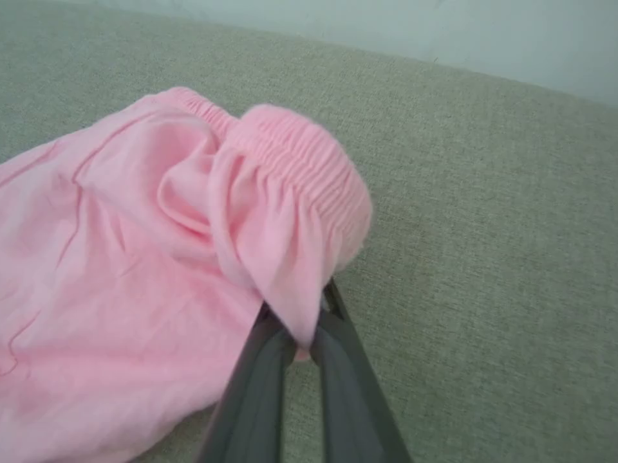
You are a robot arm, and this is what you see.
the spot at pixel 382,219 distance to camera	180mm
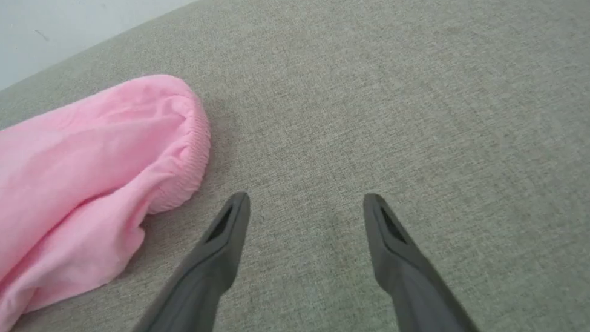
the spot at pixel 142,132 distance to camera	148mm
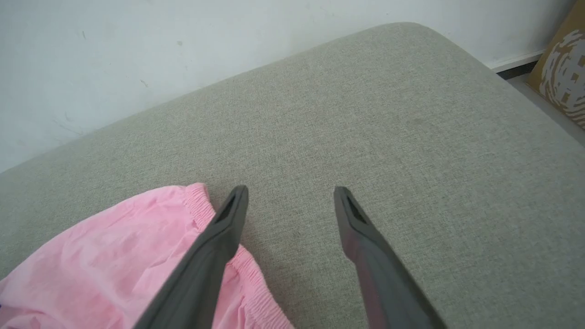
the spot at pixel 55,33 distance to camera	387mm
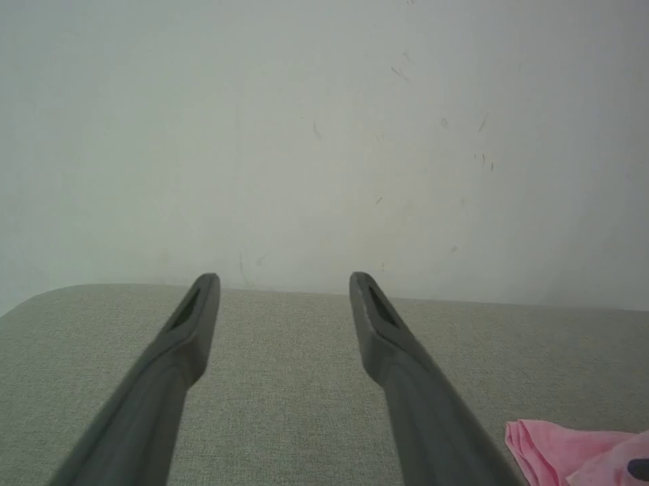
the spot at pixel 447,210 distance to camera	599mm
